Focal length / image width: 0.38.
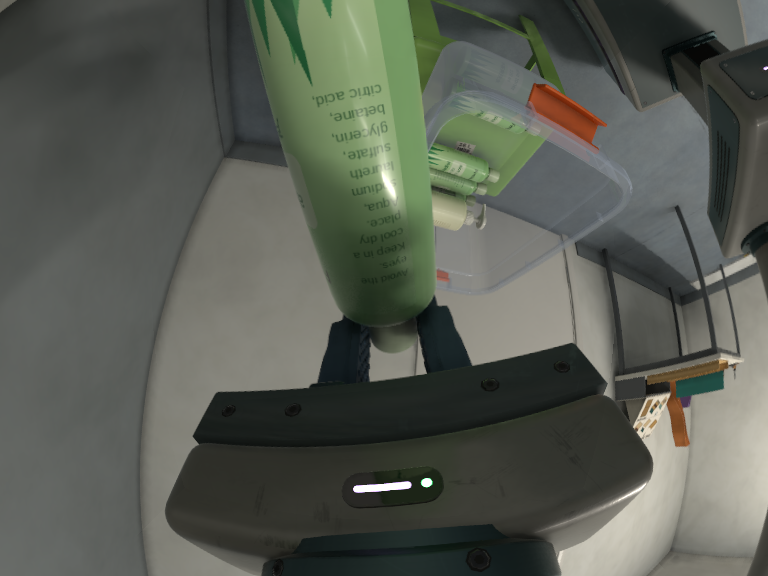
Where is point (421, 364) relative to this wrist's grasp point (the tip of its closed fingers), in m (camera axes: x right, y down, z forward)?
(0.120, 0.243, 0.780)

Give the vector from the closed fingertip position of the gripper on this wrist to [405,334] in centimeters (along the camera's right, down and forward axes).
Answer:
(0.7, 1.3, -2.7)

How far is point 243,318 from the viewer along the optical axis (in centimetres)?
83.6

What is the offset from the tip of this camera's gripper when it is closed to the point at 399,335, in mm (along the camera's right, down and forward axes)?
(4, 14, -29)

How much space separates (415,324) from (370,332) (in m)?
0.022

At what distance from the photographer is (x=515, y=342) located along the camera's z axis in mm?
1101

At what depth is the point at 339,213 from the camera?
0.268 ft

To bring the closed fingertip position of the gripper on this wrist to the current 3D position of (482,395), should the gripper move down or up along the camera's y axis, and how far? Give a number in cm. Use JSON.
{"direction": "down", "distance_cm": 1.7}

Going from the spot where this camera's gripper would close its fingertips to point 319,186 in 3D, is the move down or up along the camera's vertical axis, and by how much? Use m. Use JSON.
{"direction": "up", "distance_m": 0.036}

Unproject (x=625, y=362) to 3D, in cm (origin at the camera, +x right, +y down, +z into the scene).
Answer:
(142.9, 44.1, 129.8)

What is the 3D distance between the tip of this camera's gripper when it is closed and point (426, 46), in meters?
0.386

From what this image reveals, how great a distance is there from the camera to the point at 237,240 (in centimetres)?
90.7

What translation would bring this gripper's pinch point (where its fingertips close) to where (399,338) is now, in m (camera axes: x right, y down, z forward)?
(0.004, 0.015, -0.027)

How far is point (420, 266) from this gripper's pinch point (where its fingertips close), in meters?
0.064

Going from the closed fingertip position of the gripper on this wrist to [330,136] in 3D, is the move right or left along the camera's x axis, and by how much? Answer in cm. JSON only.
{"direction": "left", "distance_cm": 1.7}

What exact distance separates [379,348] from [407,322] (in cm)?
2.3

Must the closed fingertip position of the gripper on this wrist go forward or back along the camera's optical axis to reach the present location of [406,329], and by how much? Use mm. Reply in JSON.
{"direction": "back", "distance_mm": 29}

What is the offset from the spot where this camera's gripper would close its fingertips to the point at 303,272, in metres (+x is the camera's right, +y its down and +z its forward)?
(-0.267, -0.059, 0.778)

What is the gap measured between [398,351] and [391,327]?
0.019 meters

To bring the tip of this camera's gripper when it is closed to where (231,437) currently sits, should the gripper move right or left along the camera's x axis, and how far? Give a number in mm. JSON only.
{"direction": "left", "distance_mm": 42}
